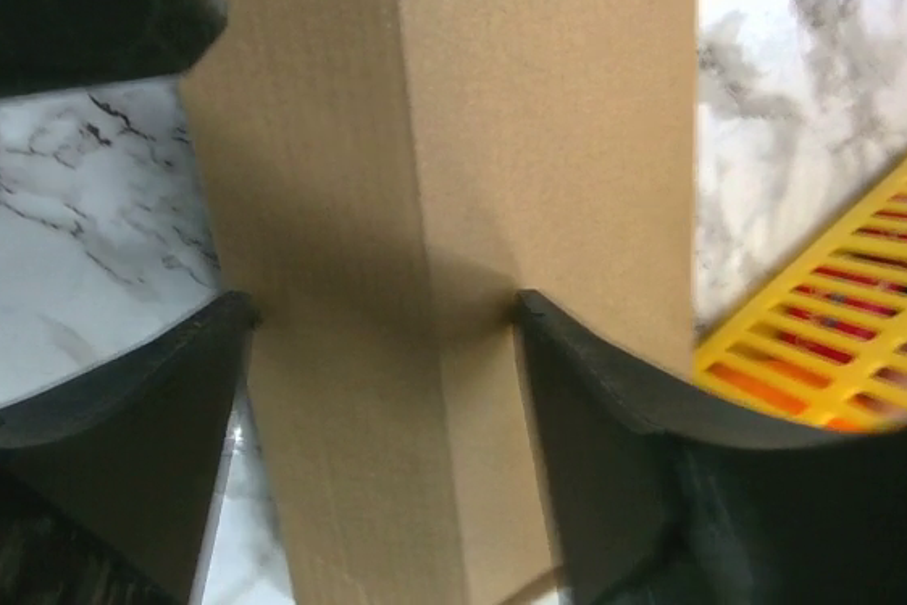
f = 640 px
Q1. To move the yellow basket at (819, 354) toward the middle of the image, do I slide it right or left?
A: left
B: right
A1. A

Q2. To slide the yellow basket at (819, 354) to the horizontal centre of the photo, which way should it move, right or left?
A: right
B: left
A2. B

